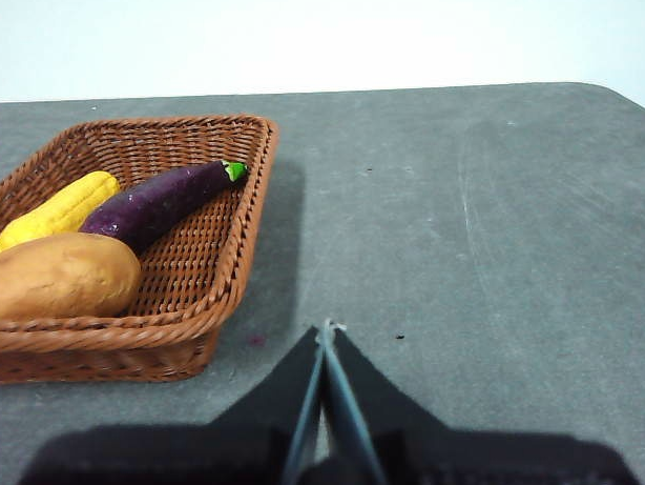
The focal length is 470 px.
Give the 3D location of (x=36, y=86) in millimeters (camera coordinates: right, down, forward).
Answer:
(-420, -229, 705)

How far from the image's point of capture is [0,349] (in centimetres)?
21.3

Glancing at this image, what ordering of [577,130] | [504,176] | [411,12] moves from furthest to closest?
[411,12] → [577,130] → [504,176]

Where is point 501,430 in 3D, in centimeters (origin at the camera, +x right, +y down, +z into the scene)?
(9.0, 9.5, 23.8)

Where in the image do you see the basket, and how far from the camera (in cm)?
[237, 299], 23.6 cm

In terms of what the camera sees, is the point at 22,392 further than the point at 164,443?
Yes

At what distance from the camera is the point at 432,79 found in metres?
0.711

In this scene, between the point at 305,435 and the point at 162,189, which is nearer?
the point at 305,435

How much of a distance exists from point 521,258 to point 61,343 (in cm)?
30.3

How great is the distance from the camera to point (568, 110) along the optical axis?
0.615 meters

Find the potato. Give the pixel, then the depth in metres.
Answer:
[59,276], 0.252 metres

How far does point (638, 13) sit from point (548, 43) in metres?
0.124

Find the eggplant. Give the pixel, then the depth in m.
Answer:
[159,201], 0.351 m

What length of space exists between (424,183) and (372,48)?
1.032ft

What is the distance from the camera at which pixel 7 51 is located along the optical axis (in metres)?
0.675

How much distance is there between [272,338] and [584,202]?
30.8cm

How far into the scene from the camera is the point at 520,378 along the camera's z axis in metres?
0.264

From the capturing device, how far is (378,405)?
0.279 feet

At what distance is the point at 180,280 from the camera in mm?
328

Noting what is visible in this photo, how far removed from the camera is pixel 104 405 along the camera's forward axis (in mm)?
257
